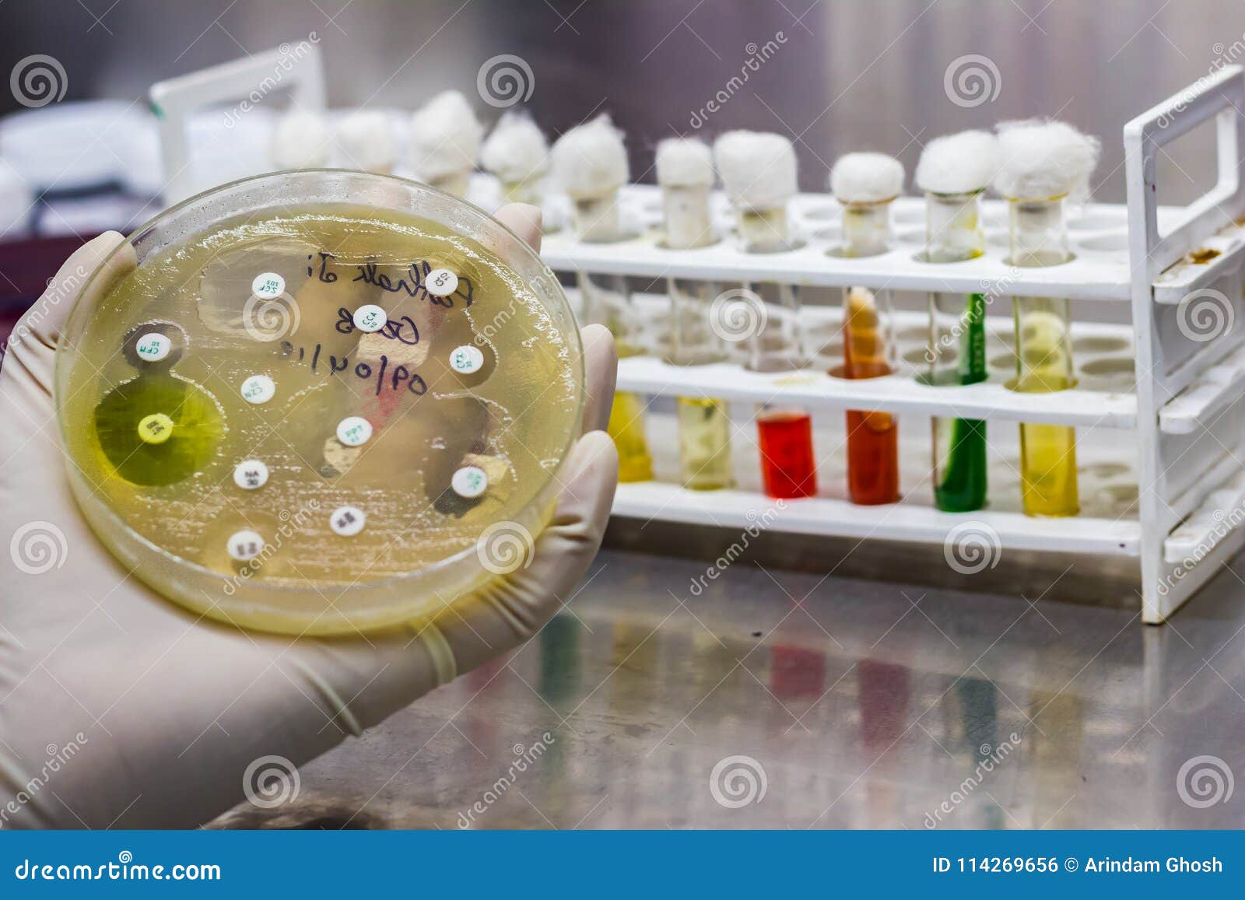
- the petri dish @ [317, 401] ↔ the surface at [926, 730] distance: 153 mm.
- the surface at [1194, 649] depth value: 478 mm.
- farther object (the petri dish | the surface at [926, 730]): The surface at [926, 730].
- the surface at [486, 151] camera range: 542 mm.
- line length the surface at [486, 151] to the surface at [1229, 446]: 200 mm.
